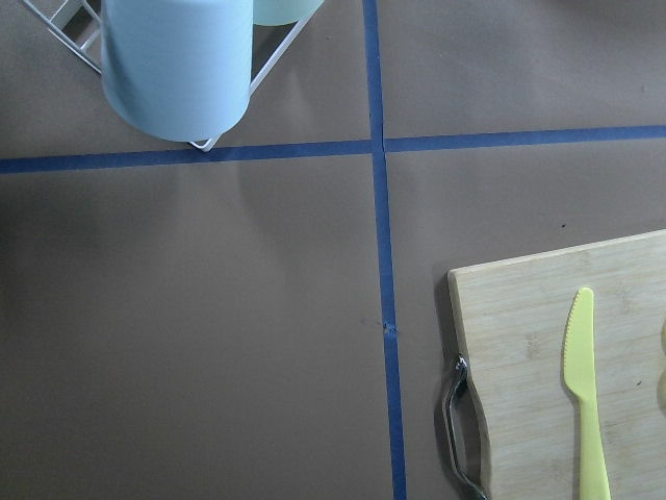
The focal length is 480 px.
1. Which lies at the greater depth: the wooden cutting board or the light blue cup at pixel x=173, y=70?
wooden cutting board
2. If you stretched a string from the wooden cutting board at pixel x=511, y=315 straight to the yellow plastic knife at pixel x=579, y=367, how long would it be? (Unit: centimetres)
6.3
